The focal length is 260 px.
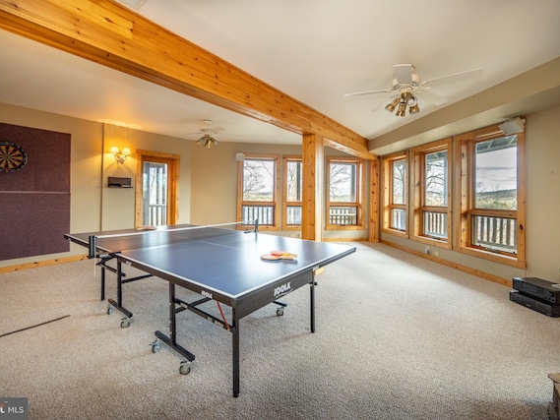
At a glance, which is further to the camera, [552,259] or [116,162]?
[116,162]

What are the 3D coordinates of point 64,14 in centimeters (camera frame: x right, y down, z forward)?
(-131, -119, 153)

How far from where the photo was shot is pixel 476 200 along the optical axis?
14.5ft

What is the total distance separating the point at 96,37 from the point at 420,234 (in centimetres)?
601

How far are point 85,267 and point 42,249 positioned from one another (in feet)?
2.59

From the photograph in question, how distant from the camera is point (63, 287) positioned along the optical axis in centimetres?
325

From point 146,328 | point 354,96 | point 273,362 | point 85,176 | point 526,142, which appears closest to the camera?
point 273,362

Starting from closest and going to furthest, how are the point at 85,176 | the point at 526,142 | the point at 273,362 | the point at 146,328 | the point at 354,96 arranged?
the point at 273,362, the point at 146,328, the point at 354,96, the point at 526,142, the point at 85,176

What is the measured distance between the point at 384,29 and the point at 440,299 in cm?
292

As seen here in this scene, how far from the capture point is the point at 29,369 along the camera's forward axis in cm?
174

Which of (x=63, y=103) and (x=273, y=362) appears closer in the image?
(x=273, y=362)

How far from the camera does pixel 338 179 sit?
282 inches

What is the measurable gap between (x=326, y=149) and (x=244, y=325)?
559cm

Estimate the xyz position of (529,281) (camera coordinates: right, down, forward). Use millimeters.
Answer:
(2876, 827, 3023)

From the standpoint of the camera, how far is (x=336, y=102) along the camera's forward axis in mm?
3772

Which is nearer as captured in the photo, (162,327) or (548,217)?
(162,327)

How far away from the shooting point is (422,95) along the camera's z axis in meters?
2.91

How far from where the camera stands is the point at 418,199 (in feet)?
18.5

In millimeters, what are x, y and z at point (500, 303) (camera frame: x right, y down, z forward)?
(2539, 1078, 3020)

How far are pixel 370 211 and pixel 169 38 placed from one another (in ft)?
19.9

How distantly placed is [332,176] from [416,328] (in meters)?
5.12

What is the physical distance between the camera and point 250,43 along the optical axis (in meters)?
2.31

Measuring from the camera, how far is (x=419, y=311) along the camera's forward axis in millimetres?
2767
